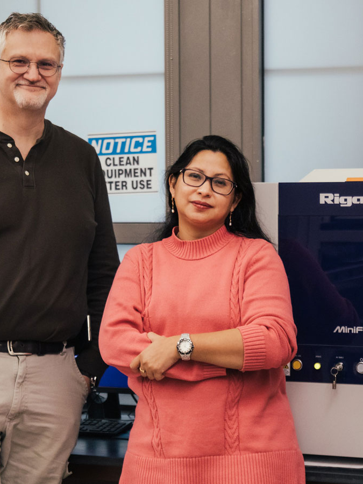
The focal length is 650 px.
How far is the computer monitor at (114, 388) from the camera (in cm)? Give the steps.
Opposite edges: (111, 366), (111, 419)
Physical size ~ 18.3 cm
Size in the image = 419 - 366 = 53 px
Distance = focal length * physical size / size in the image = 650 * 18.3 / 53 = 224.4 cm
